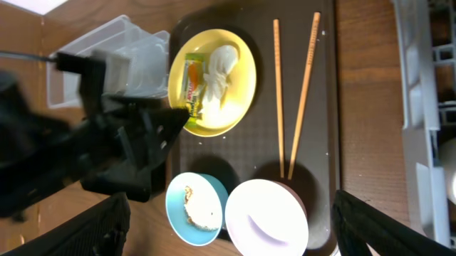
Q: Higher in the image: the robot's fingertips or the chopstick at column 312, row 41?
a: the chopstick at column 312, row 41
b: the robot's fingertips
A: a: the chopstick at column 312, row 41
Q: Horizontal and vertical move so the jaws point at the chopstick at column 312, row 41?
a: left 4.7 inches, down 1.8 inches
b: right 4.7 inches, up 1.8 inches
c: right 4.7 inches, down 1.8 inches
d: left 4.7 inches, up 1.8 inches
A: b: right 4.7 inches, up 1.8 inches
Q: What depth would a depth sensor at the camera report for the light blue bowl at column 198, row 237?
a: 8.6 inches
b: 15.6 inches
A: b: 15.6 inches
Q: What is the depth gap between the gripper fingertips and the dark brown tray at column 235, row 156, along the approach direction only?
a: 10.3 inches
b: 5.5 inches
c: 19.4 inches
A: a: 10.3 inches
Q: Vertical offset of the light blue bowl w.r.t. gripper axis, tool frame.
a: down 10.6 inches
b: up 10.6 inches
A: a: down 10.6 inches
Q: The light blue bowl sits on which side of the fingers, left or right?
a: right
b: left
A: b: left
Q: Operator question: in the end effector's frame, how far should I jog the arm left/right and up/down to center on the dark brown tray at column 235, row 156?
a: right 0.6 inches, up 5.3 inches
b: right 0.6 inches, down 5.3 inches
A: b: right 0.6 inches, down 5.3 inches
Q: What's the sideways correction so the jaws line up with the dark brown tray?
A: right 0.6 inches
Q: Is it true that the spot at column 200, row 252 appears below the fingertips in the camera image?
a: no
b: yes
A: b: yes
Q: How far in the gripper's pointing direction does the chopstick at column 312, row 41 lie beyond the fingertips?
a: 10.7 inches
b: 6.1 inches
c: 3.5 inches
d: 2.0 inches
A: a: 10.7 inches
